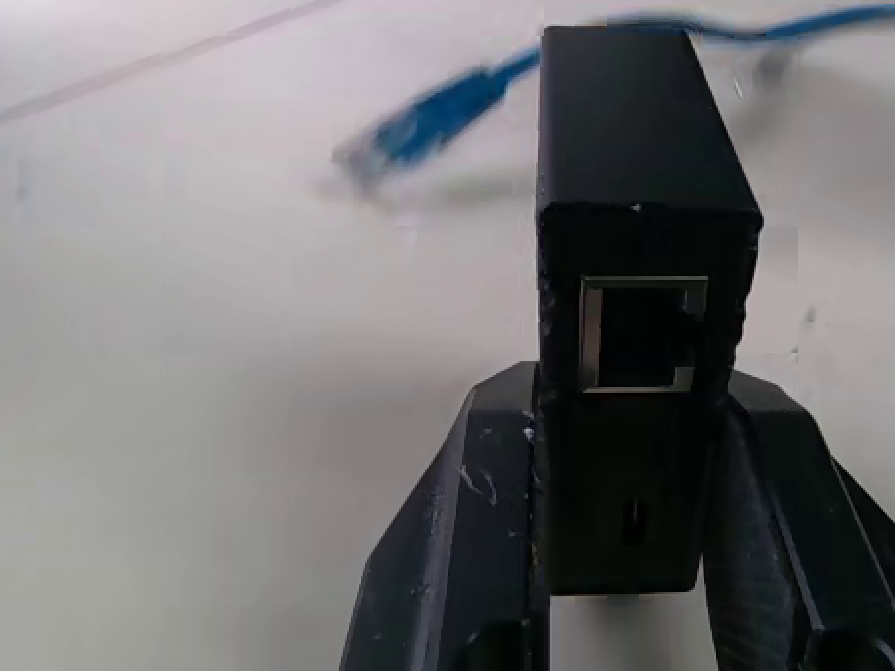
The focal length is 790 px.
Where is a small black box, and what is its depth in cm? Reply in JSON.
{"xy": [647, 213], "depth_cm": 7.1}
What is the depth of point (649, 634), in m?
0.09
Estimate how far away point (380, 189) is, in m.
0.17
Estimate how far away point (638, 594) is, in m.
0.09
